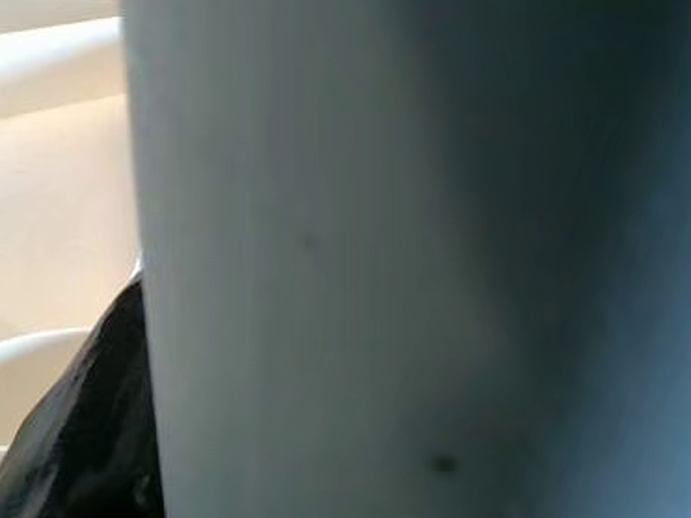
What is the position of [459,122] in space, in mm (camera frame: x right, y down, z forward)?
(7, -8, 44)

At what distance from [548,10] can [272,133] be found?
0.02m

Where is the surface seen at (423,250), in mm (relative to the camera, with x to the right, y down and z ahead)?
(5, -1, 48)

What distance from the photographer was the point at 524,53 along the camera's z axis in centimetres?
4.2

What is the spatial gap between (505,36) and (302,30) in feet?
0.04

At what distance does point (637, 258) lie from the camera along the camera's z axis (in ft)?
0.15

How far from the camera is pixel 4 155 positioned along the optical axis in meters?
0.25

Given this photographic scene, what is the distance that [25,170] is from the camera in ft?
0.79

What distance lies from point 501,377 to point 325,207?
0.02 meters

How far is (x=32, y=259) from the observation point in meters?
0.20

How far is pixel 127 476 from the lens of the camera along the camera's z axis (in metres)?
0.06

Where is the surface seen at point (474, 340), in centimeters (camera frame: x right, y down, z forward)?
(0.8, 0.5, 5.0)

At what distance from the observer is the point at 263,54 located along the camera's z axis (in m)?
0.05

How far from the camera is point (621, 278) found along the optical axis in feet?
0.15

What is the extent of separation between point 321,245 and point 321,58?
1.2 cm

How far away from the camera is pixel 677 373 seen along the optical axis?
5.1cm
